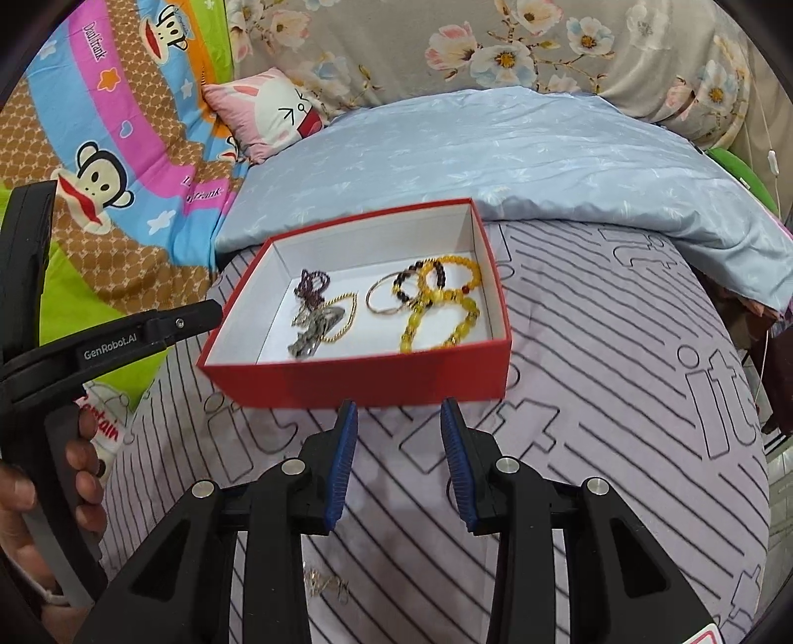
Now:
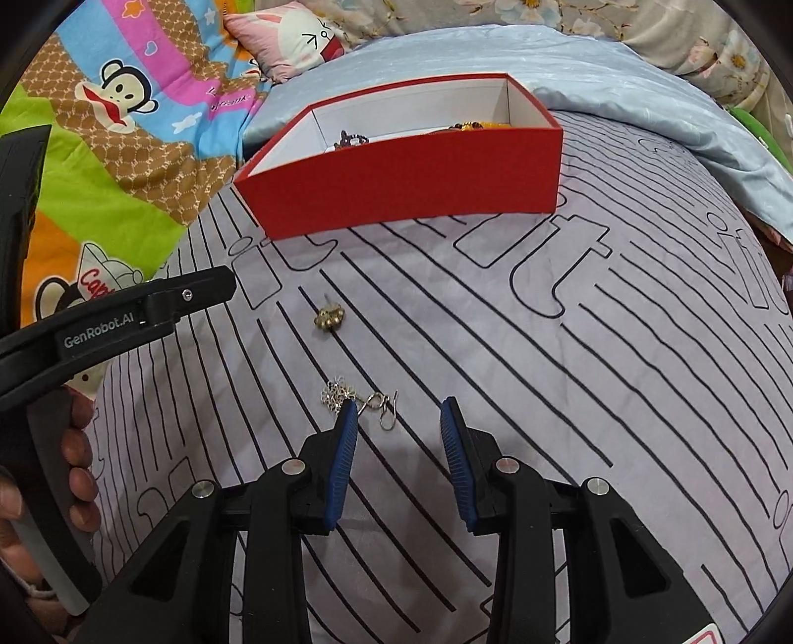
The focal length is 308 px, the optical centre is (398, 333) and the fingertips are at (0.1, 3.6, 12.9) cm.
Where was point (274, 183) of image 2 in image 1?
[233, 374]
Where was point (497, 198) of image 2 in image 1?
[444, 394]
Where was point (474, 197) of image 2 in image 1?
[424, 390]
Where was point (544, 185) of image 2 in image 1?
[492, 380]
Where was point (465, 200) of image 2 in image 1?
[415, 392]
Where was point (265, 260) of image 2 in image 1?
[237, 433]
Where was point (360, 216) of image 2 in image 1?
[316, 400]
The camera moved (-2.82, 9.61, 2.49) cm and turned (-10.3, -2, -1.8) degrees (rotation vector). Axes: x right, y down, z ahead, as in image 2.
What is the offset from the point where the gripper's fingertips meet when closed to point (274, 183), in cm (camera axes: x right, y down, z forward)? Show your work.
In image 1: (233, 374)
Lens distortion: too large to triangulate
Depth ≈ 18.6 cm
Right of the camera ≈ -8.8 cm
Down from the camera ≈ -10.6 cm
Offset = (right, down, depth) − fingertips = (-8.8, -10.6, 18.6) − (0.1, 3.6, 12.9) = (-8.9, -14.2, 5.7) cm
If I closed now, would that point be between the fingertips? no
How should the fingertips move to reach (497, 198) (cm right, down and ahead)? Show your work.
In image 1: (444, 394)
Lens distortion: too large to triangulate
Depth ≈ 18.3 cm
Right of the camera ≈ 6.6 cm
Down from the camera ≈ -9.0 cm
Offset = (right, down, depth) − fingertips = (6.6, -9.0, 18.3) − (0.1, 3.6, 12.9) = (6.5, -12.6, 5.4) cm
If I closed now, would that point be between the fingertips? no
